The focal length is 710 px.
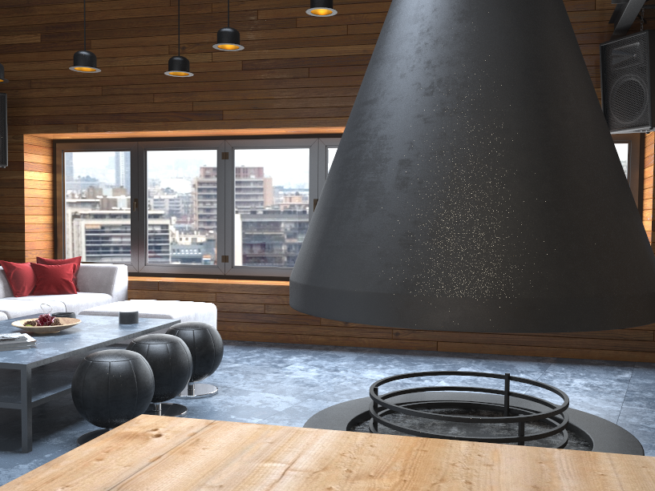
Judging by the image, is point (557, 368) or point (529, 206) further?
point (557, 368)

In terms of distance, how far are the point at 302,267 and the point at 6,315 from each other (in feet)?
12.7

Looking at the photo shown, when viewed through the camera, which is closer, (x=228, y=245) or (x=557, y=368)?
(x=557, y=368)

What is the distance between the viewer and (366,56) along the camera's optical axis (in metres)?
6.23

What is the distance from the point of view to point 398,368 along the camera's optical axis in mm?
5404

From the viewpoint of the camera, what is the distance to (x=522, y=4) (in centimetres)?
204

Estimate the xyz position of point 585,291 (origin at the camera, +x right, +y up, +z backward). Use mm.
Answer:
(660, -117, -1804)

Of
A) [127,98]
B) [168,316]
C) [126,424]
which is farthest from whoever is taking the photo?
[127,98]

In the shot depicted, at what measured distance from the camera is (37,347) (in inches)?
151

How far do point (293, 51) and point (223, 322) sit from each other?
2560 mm

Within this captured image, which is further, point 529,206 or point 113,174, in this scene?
point 113,174

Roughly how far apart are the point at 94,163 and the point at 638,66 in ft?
17.3

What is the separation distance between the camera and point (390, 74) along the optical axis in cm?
211

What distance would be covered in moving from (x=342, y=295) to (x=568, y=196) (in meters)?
0.66

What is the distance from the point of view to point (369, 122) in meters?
2.11

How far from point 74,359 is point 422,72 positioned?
331cm

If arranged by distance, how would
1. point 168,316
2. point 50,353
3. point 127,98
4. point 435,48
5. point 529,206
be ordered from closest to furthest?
point 529,206, point 435,48, point 50,353, point 168,316, point 127,98

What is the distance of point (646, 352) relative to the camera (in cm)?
571

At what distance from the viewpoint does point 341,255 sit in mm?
2001

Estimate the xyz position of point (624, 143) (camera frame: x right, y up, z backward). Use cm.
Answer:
(258, 88, -614)

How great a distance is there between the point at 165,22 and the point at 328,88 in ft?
5.63

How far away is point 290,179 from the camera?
22.8 ft

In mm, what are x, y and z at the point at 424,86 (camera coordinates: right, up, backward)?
(274, 448, -2011)
